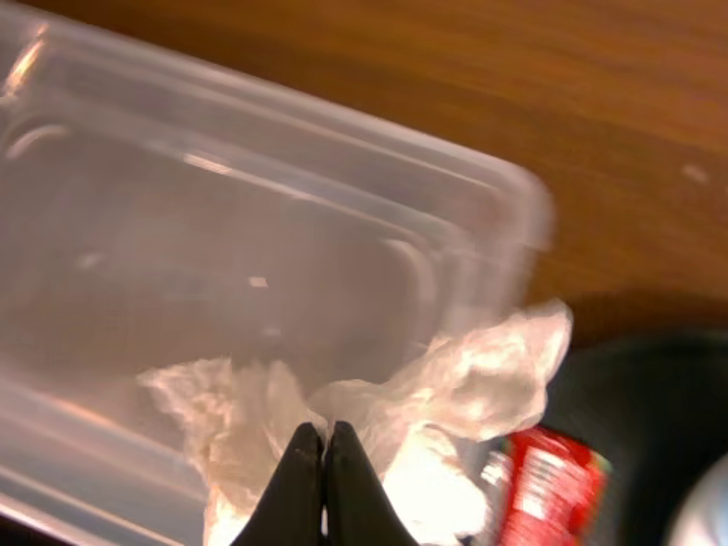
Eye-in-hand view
### Find the depth of the surface at (x=78, y=417). I need it in centimetres.
~27.2 cm

### From this vantage point, how far off is the surface at (x=649, y=131)? I need it in centimetres.
~31.6 cm

### For this image, determine the depth of the surface at (x=517, y=269). I need it in centimetres.
~29.8 cm

### From the camera, how far is the surface at (x=75, y=149)? I need it in centimetres.
~30.3 cm

### In this picture, how far from the camera is the surface at (x=575, y=266)? I need it in centimetres.
~29.9 cm

### Work out how far the surface at (x=363, y=126) is from the camera's viewpoint. I need it in centimetres.
~31.2 cm

